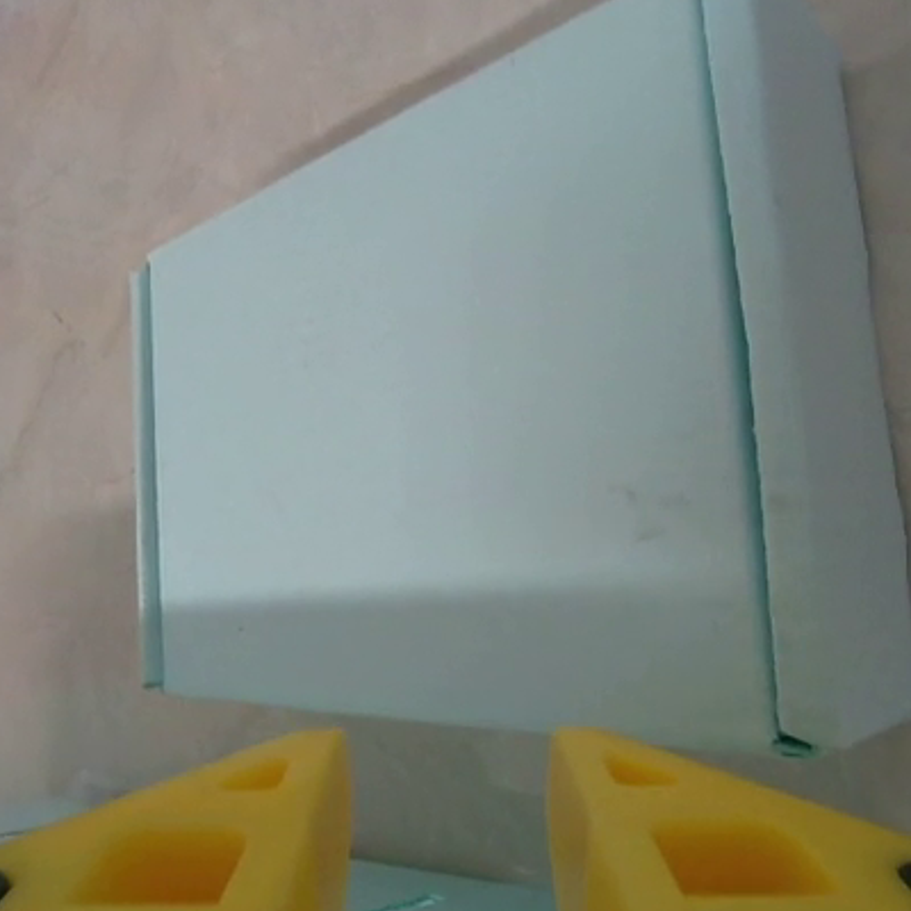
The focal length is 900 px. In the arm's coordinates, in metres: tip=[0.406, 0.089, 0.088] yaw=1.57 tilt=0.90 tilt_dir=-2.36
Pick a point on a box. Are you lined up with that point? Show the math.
Box: pixel (515, 422)
Where the gripper would land if lowered straight down: (617, 727)
Gap right in the picture ≈ -0.015 m
Gap up in the picture ≈ 0.042 m
Picture right, in the arm's axes = (cos(yaw), sin(yaw)) = (cos(1.57), sin(1.57)) = (0.001, 1.000)
Picture up, in the arm's axes = (-sin(yaw), cos(yaw)) = (-1.000, 0.001)
Move = gap right × picture right + gap up × picture up = -0.015 × (0.001, 1.000) + 0.042 × (-1.000, 0.001) = (-0.042, -0.015) m
Goal = tip + move = (0.406, 0.089) + (-0.042, -0.015) = (0.364, 0.074) m
Distance to move = √((-0.042)² + (-0.015)²) = 0.045 m
Lined up (within 0.02 m)? 0.045 ≥ 0.02, so no
